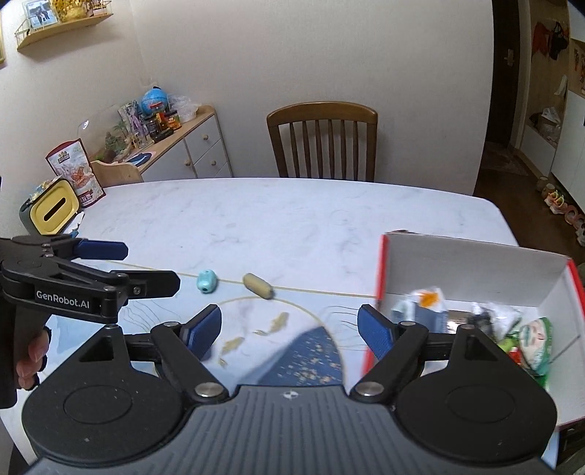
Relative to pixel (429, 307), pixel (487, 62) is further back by 446mm.
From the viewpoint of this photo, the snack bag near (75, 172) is 641mm away.
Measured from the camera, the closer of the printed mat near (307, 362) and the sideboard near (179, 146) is the printed mat.
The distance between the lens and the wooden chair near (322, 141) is 1111mm.
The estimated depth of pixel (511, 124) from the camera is 1945mm.
